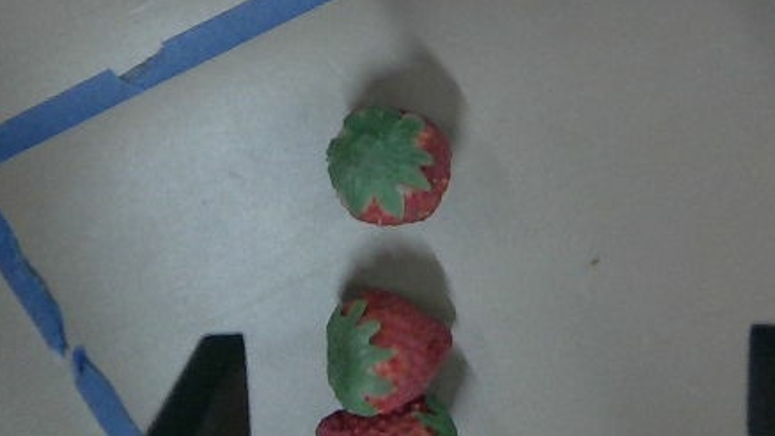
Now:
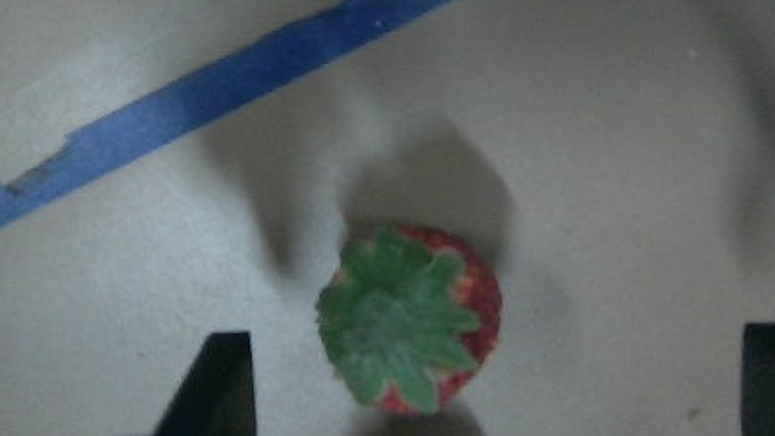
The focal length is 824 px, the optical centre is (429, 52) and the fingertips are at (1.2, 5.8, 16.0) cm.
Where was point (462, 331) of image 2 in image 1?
[421, 164]
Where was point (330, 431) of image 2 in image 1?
[334, 266]
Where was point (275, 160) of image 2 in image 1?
[301, 63]
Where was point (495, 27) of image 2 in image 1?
out of view
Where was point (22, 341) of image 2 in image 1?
[123, 188]
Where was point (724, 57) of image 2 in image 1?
out of view
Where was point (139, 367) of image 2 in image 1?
[202, 211]
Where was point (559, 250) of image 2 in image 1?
[496, 135]
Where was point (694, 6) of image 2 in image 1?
out of view
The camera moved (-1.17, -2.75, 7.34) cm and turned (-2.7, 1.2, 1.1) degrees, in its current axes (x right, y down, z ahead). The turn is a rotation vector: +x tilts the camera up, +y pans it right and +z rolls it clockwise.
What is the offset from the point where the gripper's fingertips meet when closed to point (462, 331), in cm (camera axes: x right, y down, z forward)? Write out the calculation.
Match in image 1: (421, 164)
Lens distortion: small
Without the rotation = (421, 164) rotated by (2.7, -1.2, -1.1) degrees = (406, 125)
Parallax in y = 125 - 331 = -206 px
Pixels from centre = 125 - 52 = 73 px
Depth = (focal length · move down - pixels from centre · move ahead) / parallax = (824 · (-2.75) - 73 · 7.34) / (-206) = (-2266 - 535.82) / (-206) = -2801.82 / (-206) = 13.6 cm
Right of the camera = (x - centre x) · depth / focal length = (462 - 429) · 13.6 / 824 = 0.5 cm
Down from the camera = (y - centre y) · depth / focal length = (331 - 52) · 13.6 / 824 = 4.6 cm
From the fingertips = (right, down, depth) - fingertips = (0.5, 4.6, 13.6) - (1.2, 5.8, 16.0) = (-0.7, -1.2, -2.4) cm
Between the fingers? maybe
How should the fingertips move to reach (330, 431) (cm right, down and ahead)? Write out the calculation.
Match in image 1: (334, 266)
Lens distortion: small
Without the rotation = (334, 266) rotated by (2.7, -1.2, -1.1) degrees = (321, 227)
Parallax in y = 227 - 431 = -204 px
Pixels from centre = 227 - 52 = 175 px
Depth = (focal length · move down - pixels from centre · move ahead) / parallax = (824 · (-2.75) - 175 · 7.34) / (-204) = (-2266 - 1284.5) / (-204) = -3550.5 / (-204) = 17.4 cm
Right of the camera = (x - centre x) · depth / focal length = (330 - 429) · 17.4 / 824 = -2.1 cm
Down from the camera = (y - centre y) · depth / focal length = (431 - 52) · 17.4 / 824 = 8.0 cm
From the fingertips = (right, down, depth) - fingertips = (-2.1, 8.0, 17.4) - (1.2, 5.8, 16.0) = (-3.3, 2.2, 1.4) cm
Between the fingers? no
